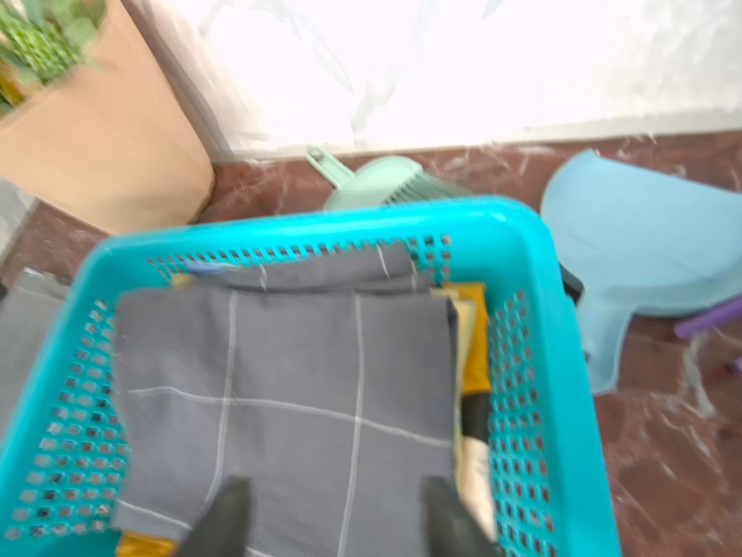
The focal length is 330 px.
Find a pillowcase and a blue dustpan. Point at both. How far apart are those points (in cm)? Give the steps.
Pillowcase: at (291, 369), depth ≈ 24.6 cm
Blue dustpan: at (657, 241), depth ≈ 26.4 cm
Gap in the image plane ≈ 30.2 cm
Depth gap = 26.4 - 24.6 = 1.8 cm
Total distance = sqrt(gap in the image plane^2 + depth gap^2) = sqrt(30.2^2 + 1.8^2) = 30.3 cm
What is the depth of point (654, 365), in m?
0.236
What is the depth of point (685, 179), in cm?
28.0
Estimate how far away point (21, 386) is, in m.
0.398
